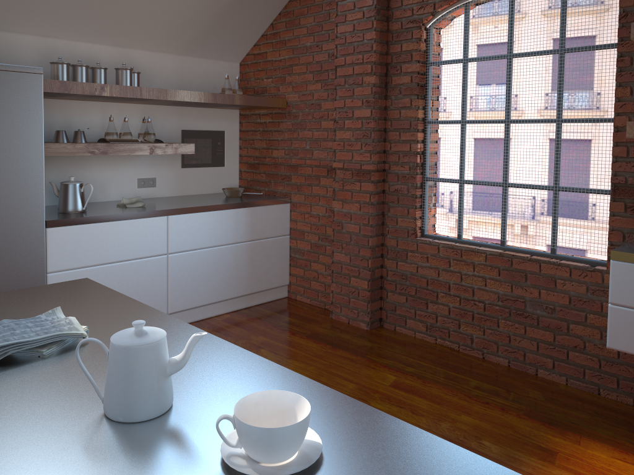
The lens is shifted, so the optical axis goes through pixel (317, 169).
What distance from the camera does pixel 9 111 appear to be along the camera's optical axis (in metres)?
3.07

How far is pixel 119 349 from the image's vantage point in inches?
36.0

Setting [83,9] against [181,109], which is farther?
[181,109]

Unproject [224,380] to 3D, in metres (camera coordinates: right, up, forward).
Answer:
(-0.18, -0.42, 1.07)

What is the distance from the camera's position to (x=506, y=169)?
11.0 feet

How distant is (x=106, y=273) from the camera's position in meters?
3.53

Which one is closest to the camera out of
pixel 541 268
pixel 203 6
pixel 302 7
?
pixel 541 268

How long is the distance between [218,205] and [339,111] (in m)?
1.16

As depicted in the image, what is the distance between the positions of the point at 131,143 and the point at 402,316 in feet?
7.44

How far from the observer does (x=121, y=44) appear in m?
4.23

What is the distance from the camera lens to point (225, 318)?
413 centimetres

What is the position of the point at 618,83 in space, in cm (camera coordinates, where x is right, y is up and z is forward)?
(159, 45, 287)

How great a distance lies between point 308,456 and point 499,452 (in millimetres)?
1989

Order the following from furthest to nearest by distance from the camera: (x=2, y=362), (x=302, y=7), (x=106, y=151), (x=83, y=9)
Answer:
(x=302, y=7)
(x=83, y=9)
(x=106, y=151)
(x=2, y=362)

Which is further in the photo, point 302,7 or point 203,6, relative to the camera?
point 302,7

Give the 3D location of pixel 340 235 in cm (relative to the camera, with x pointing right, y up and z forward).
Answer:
(18, -50, 409)

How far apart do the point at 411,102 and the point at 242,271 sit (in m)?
1.87

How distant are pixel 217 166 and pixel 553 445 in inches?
135

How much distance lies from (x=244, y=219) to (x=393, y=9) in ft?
6.40

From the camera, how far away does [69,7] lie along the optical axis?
372cm

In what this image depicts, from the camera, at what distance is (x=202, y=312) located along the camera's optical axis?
410cm

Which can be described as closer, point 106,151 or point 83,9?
point 106,151

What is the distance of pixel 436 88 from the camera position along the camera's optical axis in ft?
12.8
